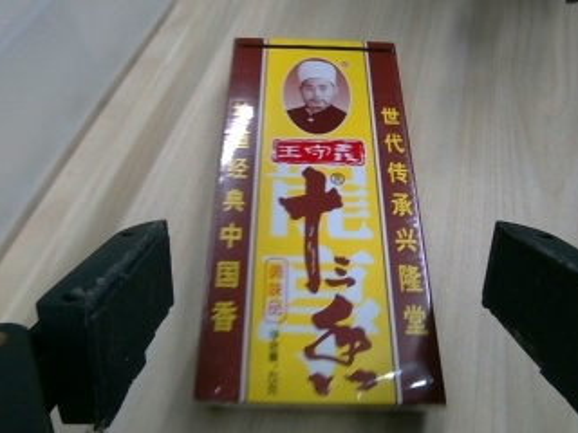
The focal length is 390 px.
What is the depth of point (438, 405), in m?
0.09
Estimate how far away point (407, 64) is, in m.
0.17
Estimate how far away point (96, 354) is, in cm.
6.2
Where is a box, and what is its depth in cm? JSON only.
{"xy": [318, 338], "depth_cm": 9.5}
